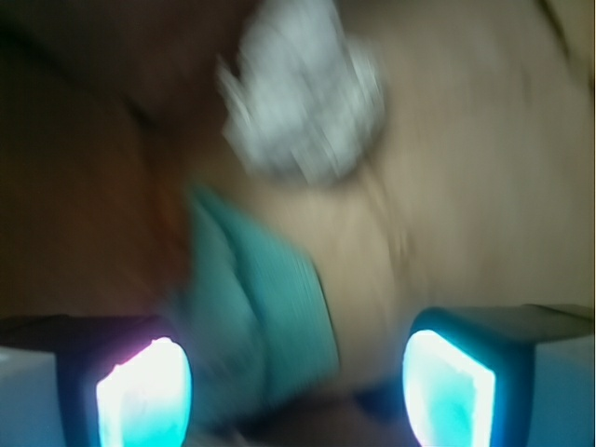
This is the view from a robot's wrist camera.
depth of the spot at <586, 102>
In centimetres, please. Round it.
12 cm.
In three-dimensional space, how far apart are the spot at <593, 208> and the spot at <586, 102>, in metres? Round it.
0.05 m.
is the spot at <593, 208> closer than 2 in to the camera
No.
